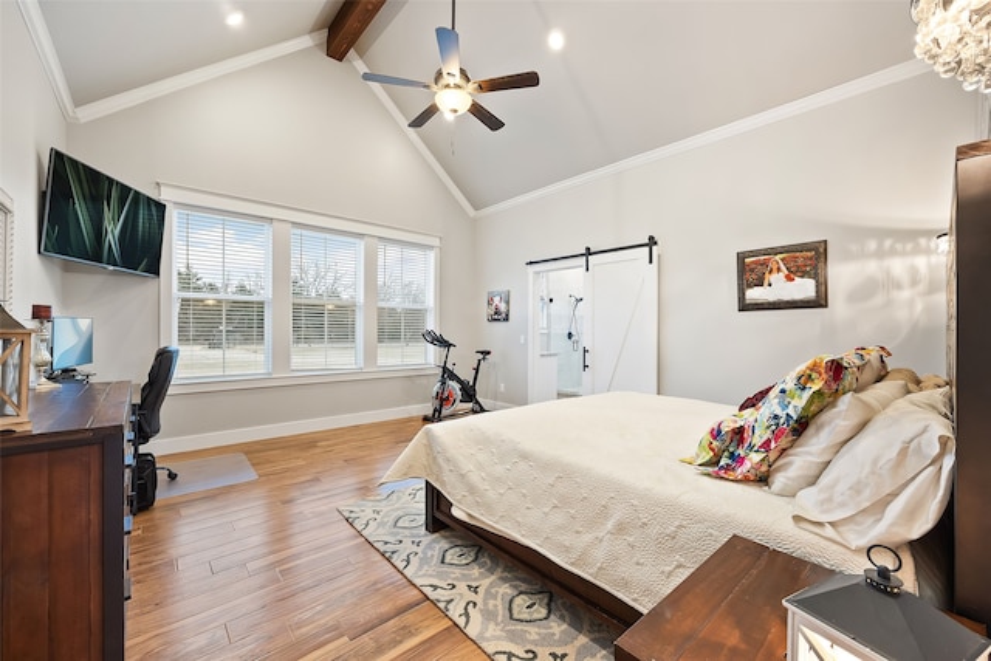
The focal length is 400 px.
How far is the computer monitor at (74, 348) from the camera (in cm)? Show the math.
Opposite edges: (69, 316), (69, 370)
True size ≈ 37.5 cm
Apparent size = 370 - 316 = 54 px
Distance from the camera = focal length · true size / apparent size = 400 · 37.5 / 54 = 277.8 cm
